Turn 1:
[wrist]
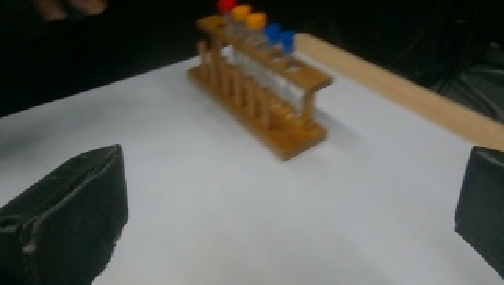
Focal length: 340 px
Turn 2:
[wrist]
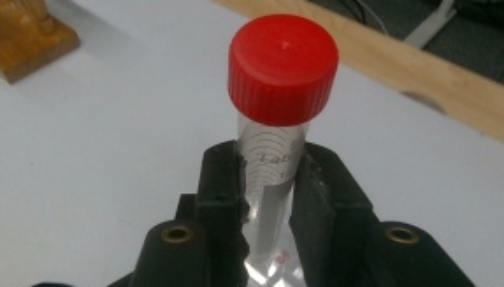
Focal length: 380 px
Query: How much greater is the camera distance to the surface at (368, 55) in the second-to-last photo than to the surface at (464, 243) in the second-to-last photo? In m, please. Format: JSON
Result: {"estimate_m": 1.264}
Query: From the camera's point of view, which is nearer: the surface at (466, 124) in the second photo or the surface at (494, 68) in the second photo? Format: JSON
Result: {"estimate": "surface at (466, 124) in the second photo"}
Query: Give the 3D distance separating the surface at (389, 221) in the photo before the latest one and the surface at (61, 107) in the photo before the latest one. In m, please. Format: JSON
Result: {"estimate_m": 0.451}
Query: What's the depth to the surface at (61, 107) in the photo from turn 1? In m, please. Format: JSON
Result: {"estimate_m": 0.485}
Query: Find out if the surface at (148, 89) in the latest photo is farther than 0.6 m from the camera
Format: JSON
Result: {"estimate": false}
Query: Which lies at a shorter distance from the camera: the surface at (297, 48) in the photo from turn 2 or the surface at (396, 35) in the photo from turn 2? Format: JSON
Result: {"estimate": "surface at (297, 48) in the photo from turn 2"}
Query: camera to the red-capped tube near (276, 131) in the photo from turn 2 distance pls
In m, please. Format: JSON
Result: {"estimate_m": 0.076}
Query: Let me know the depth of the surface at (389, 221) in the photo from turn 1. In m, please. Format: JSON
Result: {"estimate_m": 0.318}
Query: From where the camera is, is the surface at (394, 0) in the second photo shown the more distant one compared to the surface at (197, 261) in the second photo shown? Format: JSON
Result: {"estimate": true}
